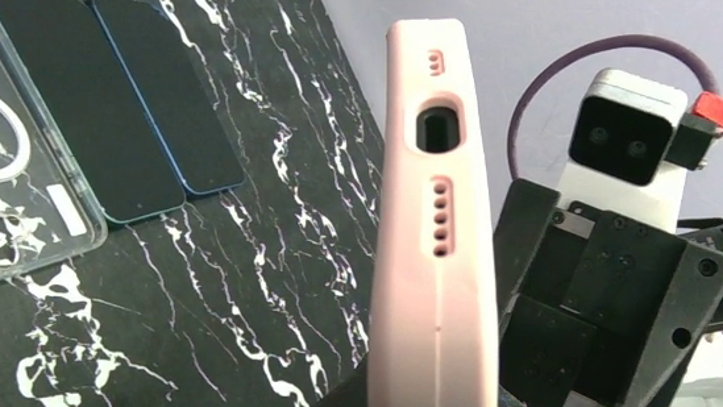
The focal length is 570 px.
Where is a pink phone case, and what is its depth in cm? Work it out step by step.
Position in the image: (432, 320)
Edge pixels: (373, 286), (494, 286)
Size in pixels = 494 − 373 = 121 px
True size ≈ 1.5 cm
Depth = focal length × true size / size in pixels = 570 × 1.5 / 121 = 7.1 cm
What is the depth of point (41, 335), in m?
0.287
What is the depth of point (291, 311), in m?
0.470
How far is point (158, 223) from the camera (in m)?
0.375
